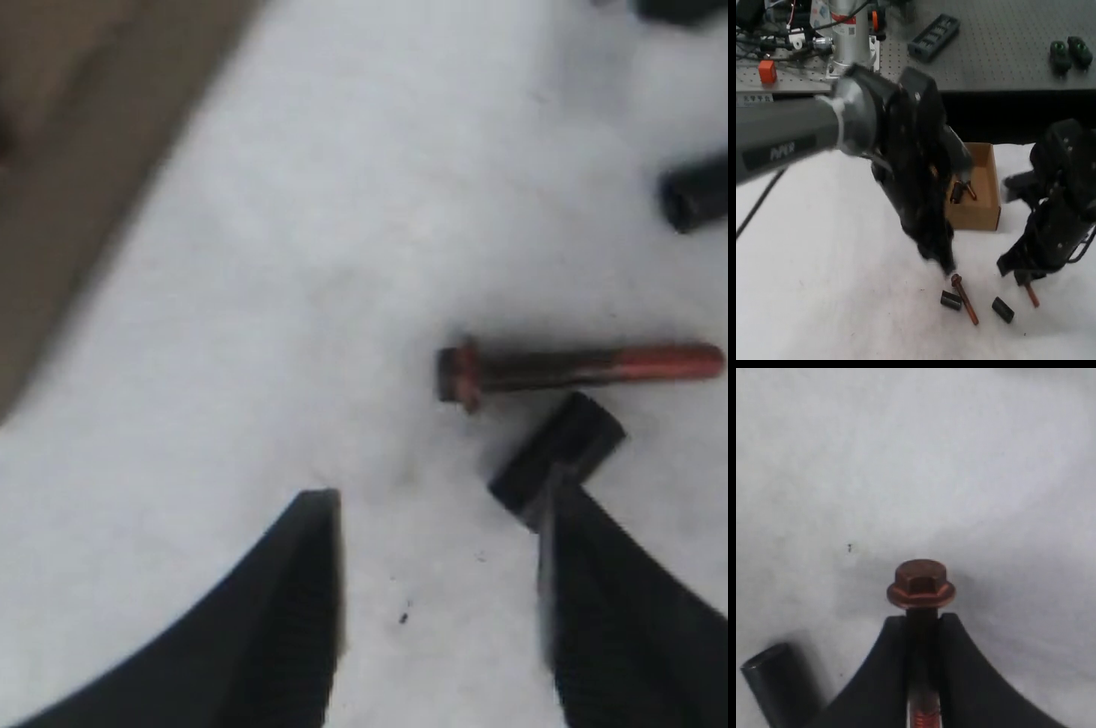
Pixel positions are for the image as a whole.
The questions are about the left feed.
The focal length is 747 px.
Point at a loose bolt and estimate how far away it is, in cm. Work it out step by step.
Location: (576, 366)
Edge pixels: (437, 373), (721, 373)
Span in pixels = 721 - 437 = 284 px
True span: about 7.9 cm
Depth = focal length * true span / span in pixels = 747 * 7.9 / 284 = 20.8 cm
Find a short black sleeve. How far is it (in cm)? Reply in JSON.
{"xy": [560, 455], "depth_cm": 19.8}
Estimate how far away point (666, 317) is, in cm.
21.3
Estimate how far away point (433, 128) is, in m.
0.212
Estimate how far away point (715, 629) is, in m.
0.076
